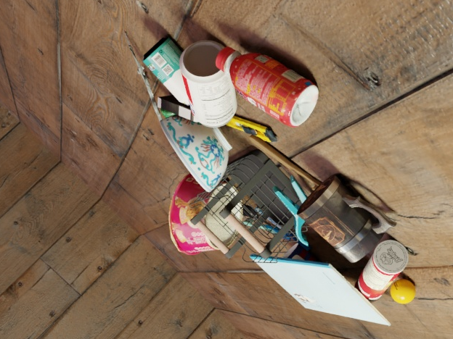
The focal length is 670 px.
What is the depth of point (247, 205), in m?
1.138
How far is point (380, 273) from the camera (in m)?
1.061
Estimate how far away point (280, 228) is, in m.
1.341
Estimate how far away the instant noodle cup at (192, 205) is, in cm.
137.8
